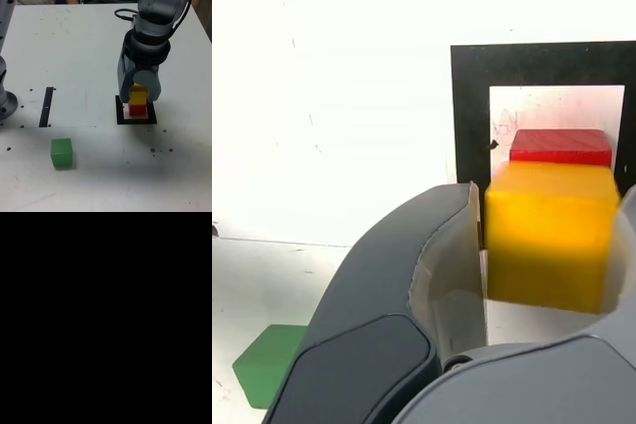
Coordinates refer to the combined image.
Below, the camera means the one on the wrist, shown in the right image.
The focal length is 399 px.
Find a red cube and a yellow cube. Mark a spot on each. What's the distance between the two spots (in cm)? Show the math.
Red cube: at (560, 146), depth ≈ 16.3 cm
Yellow cube: at (552, 237), depth ≈ 11.7 cm
Offset across the image ≈ 3.8 cm
Depth offset = 16.3 - 11.7 = 4.6 cm
Straight-line distance = √(offset across the image² + depth offset²) = √(3.8² + 4.6²) = 6.0 cm
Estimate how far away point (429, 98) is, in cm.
19.5
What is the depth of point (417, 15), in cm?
18.0
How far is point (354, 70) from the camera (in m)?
0.196
